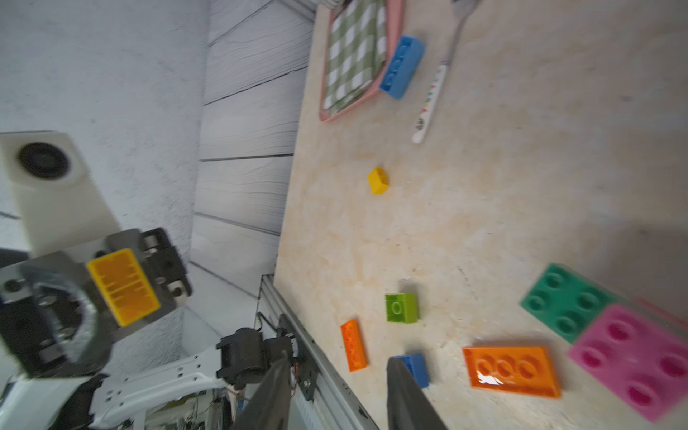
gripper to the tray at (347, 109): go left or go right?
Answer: right
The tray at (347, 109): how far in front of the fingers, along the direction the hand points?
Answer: 42.1 cm
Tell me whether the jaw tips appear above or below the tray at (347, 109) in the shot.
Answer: below
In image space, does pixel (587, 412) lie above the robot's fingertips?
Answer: no
